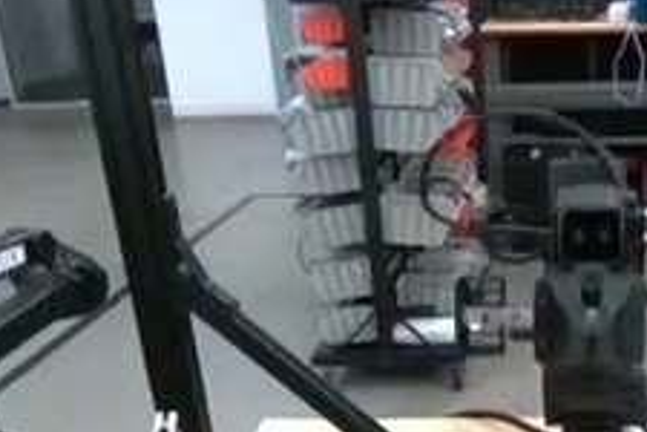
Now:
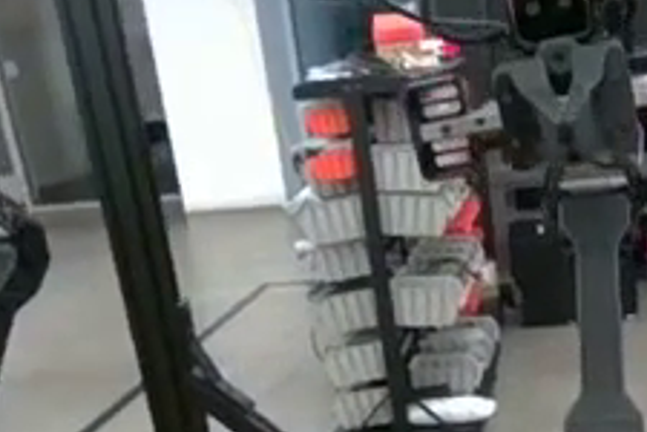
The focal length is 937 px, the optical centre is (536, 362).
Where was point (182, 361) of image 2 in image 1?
[169, 264]
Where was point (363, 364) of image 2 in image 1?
[350, 280]
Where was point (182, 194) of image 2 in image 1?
[171, 98]
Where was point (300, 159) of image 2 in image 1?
[293, 66]
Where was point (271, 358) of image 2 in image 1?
[258, 268]
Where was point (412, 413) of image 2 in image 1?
[397, 332]
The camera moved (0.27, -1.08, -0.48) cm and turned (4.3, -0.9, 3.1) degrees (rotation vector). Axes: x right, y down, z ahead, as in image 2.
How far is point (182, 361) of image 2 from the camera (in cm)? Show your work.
In image 1: (169, 264)
Lens distortion: small
With the camera's turn undone = (169, 264) rotated by (-4.3, 0.9, -3.1) degrees = (185, 354)
Disparity in y = 354 - 361 = -7 px, too small to triangulate
Estimated depth ≈ 75.6 cm
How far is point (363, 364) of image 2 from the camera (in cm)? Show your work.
In image 1: (350, 280)
Lens distortion: small
With the camera's turn undone = (350, 280) rotated by (-4.3, 0.9, -3.1) degrees = (364, 360)
Disparity in y = 360 - 364 = -4 px, too small to triangulate
Estimated depth ≈ 273.6 cm
